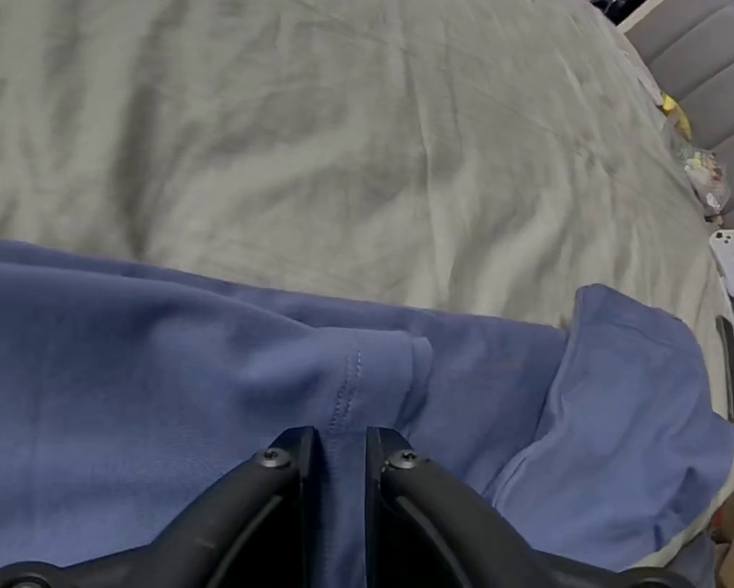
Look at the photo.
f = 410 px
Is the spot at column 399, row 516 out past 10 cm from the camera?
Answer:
Nope
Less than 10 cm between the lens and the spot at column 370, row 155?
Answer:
Nope
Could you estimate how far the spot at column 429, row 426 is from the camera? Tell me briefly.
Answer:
14.7 cm from the camera.
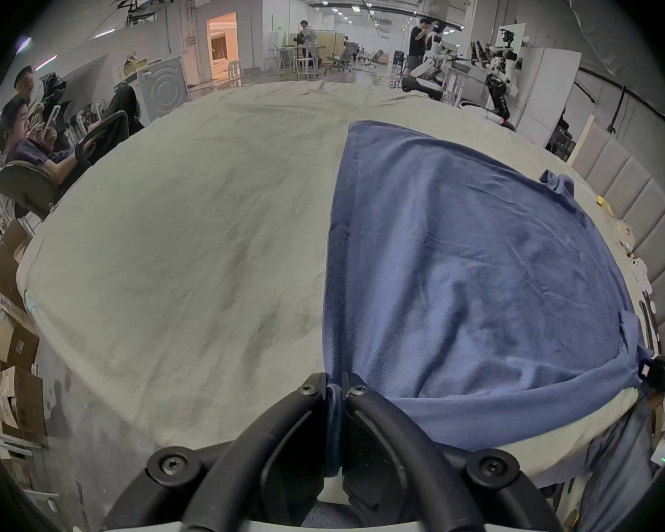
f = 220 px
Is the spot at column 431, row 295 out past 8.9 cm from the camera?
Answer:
Yep
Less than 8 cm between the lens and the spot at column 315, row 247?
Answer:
Nope
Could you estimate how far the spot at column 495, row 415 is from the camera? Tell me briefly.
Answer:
10.3 cm from the camera.
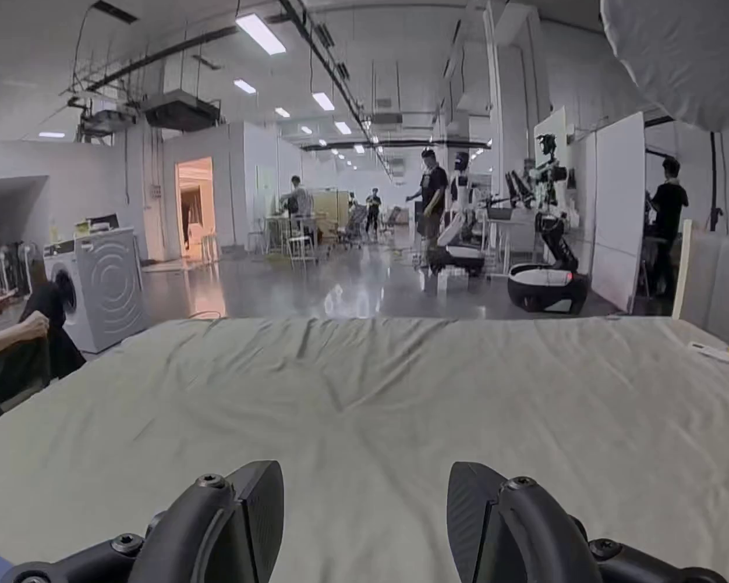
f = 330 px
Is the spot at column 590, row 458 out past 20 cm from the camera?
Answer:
Yep
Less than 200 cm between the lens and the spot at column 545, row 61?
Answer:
Nope
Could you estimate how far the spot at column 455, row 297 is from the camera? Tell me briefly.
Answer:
320.8 cm from the camera.
